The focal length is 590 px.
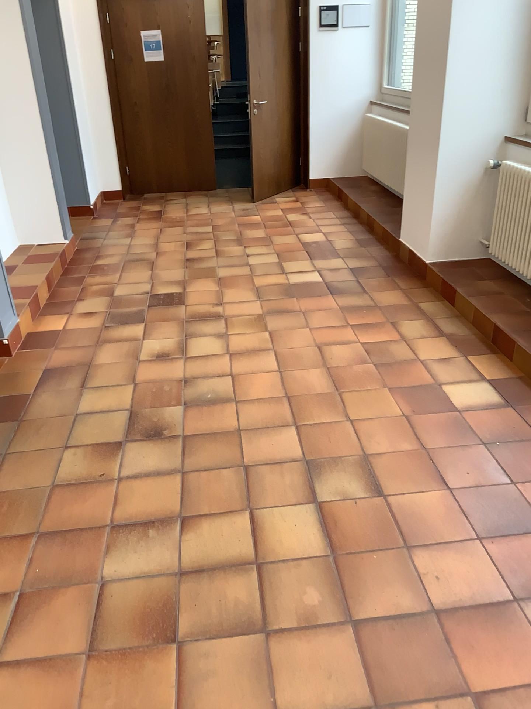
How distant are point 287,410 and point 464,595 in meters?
1.17

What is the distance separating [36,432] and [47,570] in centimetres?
86

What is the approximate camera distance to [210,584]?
1.83 meters

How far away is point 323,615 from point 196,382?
1.48 m

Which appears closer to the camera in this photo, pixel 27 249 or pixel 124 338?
pixel 124 338

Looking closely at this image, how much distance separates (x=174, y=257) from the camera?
475cm

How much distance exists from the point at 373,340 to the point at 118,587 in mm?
2003

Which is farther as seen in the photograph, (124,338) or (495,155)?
(495,155)

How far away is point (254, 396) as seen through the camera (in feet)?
9.30

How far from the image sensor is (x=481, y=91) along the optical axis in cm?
369

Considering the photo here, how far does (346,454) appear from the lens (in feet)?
7.91

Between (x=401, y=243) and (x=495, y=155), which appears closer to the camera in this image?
(x=495, y=155)

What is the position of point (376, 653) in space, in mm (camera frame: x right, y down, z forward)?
(305, 836, 1607)

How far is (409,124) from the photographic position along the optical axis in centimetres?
433

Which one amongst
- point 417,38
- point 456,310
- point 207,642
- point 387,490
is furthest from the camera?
point 417,38

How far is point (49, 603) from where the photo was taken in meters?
1.78

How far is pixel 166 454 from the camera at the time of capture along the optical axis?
2443 millimetres

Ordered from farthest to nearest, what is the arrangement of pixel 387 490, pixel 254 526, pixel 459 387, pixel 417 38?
pixel 417 38 > pixel 459 387 > pixel 387 490 > pixel 254 526

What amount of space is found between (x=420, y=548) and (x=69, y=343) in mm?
2332

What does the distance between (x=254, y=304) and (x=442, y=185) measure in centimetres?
148

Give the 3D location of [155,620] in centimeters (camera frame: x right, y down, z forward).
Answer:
(-32, 80, 172)

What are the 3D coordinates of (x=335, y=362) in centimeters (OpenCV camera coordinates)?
(37, 8, 312)

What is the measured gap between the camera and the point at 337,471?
2.31 meters
